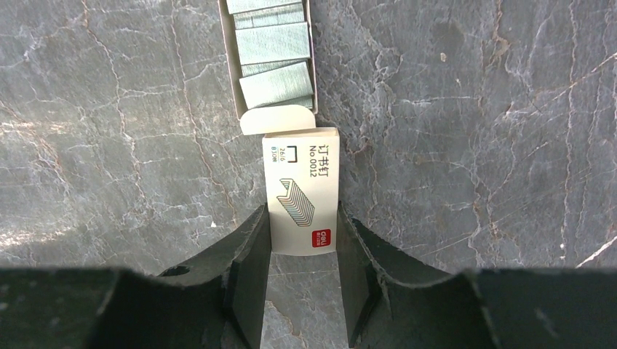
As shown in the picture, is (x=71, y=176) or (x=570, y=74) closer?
(x=570, y=74)

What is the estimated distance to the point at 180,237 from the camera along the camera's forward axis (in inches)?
6.33

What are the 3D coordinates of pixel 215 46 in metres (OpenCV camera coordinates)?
(-0.037, -0.053, 0.127)

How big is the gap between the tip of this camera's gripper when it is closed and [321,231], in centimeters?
1.7

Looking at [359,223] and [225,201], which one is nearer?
[359,223]

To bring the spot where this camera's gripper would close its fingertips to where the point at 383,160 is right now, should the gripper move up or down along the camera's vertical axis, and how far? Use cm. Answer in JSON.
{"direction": "up", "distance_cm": 2.4}

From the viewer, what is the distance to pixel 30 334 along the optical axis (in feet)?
0.096

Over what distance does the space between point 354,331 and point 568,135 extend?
0.420 ft

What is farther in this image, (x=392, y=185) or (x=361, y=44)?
(x=392, y=185)

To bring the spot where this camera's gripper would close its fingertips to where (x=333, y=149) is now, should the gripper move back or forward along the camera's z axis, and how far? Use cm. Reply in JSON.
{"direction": "back", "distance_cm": 2.6}

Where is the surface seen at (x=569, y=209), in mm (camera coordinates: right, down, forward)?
(126, 16, 149)

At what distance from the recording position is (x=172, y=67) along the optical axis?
0.131 m

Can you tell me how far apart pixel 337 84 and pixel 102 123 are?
0.346 feet

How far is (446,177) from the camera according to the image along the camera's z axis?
145mm

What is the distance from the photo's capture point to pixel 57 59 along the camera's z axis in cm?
13.1

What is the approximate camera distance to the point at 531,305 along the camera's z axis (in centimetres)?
3.1

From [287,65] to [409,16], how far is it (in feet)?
0.171

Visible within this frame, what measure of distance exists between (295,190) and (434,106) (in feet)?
0.225

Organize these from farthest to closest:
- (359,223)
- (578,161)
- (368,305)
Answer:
(578,161), (359,223), (368,305)

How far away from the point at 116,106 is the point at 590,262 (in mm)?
242

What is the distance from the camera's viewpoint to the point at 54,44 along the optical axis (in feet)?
0.422

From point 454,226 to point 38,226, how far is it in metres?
0.211

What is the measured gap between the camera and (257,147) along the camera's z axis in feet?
0.467

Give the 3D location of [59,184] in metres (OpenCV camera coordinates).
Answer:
(-0.120, 0.004, 0.152)

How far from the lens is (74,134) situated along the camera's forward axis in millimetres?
143

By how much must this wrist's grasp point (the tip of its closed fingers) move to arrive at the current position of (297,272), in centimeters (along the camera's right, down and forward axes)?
(-0.4, 3.4, 1.7)

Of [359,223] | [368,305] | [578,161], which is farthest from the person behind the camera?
[578,161]
